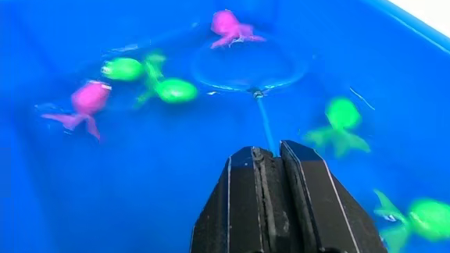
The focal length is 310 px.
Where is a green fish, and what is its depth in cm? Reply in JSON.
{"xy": [342, 115], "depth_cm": 18.0}
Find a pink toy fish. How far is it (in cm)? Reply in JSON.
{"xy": [89, 99], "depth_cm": 18.6}
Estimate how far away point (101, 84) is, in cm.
19.3
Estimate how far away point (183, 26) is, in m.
0.224
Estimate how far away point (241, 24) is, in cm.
23.9
